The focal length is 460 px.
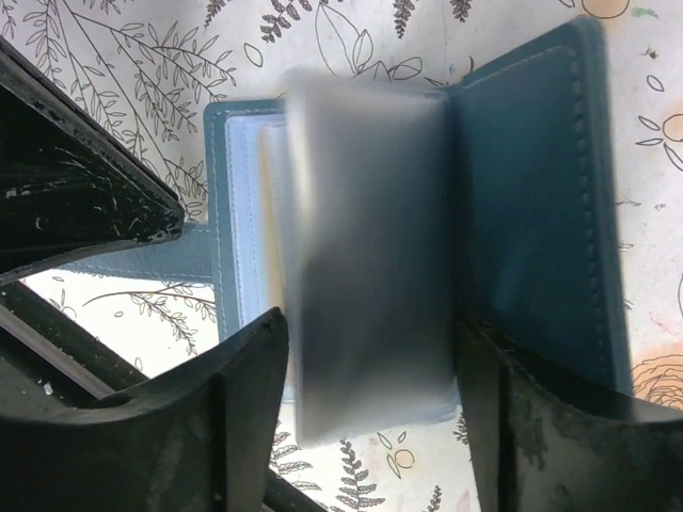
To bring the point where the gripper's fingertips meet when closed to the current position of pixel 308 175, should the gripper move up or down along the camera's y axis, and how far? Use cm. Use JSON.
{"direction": "up", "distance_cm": 4.1}

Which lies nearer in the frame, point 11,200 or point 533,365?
point 533,365

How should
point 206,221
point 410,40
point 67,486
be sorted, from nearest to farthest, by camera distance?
point 67,486 → point 410,40 → point 206,221

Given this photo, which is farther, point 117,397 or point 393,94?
point 393,94

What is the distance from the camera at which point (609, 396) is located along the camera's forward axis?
7.6 centimetres

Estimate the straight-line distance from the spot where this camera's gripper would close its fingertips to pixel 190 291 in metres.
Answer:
0.073

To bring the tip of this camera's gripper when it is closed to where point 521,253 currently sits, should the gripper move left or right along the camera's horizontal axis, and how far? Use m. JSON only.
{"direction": "right", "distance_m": 0.035}

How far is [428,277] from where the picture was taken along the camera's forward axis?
13.6cm

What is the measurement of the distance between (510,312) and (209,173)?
0.106 meters

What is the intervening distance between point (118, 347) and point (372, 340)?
0.375 ft

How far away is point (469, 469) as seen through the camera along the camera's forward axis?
160mm

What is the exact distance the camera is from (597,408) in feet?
0.225

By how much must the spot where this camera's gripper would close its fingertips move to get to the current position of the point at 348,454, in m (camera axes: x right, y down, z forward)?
(-0.007, 0.054, 0.022)

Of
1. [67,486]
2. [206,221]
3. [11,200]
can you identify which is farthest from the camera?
[206,221]

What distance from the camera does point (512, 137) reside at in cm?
11.0

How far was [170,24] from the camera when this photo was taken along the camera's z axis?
0.165 m

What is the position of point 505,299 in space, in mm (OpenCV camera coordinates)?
(44, 12, 120)

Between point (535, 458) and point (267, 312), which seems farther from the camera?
point (267, 312)

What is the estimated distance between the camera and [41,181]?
118 mm

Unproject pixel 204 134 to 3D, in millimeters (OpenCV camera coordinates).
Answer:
(-46, -41, 159)

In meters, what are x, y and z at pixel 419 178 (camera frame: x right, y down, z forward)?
(0.022, -0.022, 0.131)

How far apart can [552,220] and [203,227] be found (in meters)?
0.119

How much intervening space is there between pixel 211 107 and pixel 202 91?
0.033 feet

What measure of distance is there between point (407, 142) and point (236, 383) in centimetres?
7.7

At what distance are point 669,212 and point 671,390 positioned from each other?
57 mm

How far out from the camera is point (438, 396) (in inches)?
5.67

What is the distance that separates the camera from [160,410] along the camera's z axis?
7.2 cm
